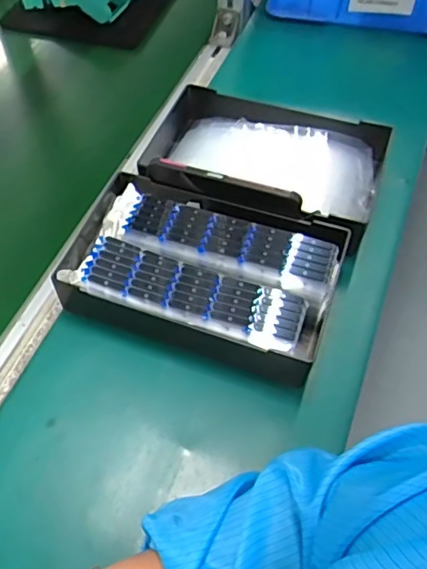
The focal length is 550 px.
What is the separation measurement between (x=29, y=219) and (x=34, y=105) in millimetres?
262

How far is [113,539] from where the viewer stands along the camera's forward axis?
0.448 meters

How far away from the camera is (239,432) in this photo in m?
0.501

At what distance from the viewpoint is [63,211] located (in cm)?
69.8

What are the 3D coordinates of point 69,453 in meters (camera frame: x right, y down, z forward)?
(-0.129, 0.151, 0.482)

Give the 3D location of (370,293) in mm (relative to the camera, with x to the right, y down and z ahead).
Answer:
(158, 10, 582)

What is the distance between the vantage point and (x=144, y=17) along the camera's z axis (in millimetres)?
889

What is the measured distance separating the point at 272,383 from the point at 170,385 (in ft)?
0.310

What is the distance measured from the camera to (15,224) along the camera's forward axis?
0.672m

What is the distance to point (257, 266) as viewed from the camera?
0.528 meters

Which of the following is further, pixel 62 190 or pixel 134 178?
pixel 62 190

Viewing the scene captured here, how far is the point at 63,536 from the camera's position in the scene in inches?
17.58

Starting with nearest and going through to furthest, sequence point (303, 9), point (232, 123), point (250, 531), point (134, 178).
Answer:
point (250, 531)
point (134, 178)
point (232, 123)
point (303, 9)

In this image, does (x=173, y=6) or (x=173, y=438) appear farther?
(x=173, y=6)

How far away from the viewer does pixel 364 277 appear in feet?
1.941

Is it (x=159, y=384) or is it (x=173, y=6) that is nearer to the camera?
(x=159, y=384)

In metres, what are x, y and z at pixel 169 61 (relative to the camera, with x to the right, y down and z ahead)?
(-0.069, -0.337, 0.836)

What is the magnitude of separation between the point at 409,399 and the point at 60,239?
122.7 cm

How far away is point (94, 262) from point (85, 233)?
0.241ft

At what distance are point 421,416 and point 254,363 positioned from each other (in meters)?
1.217

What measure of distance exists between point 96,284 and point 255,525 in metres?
0.250

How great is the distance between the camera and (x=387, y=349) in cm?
161.3

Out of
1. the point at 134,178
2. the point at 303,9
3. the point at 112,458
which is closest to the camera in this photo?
the point at 112,458
